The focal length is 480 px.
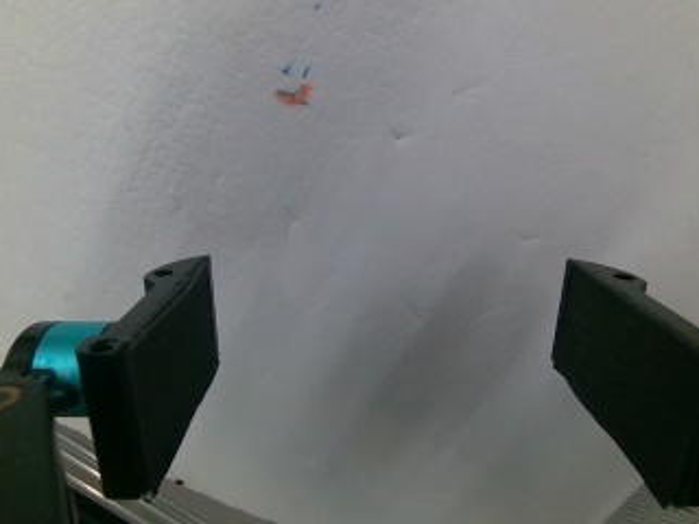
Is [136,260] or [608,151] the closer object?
[608,151]

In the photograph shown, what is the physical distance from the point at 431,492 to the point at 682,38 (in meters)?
0.144

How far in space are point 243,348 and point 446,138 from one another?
0.285 feet

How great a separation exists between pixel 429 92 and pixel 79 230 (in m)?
0.112

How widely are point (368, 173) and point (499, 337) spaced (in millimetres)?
60

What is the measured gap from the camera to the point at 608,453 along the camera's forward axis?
144 millimetres

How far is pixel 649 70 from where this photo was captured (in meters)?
0.116

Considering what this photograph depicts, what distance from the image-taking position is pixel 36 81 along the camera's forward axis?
0.135m

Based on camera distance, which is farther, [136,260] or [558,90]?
[136,260]

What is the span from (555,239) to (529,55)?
0.156 feet

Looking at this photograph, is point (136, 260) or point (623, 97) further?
point (136, 260)

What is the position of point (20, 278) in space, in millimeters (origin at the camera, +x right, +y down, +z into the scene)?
(-108, 5, 152)

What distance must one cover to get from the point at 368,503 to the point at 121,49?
0.521ft

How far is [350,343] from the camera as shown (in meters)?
0.144

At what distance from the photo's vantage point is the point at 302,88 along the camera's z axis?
0.415ft

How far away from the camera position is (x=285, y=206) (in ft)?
0.444

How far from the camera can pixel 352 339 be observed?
0.143 m

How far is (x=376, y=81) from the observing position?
124mm

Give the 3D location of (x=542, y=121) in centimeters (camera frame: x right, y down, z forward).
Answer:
(4.9, -3.6, 12.2)

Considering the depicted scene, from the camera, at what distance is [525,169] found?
12.5cm

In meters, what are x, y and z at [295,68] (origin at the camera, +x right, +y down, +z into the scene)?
(-0.014, -0.051, 0.126)
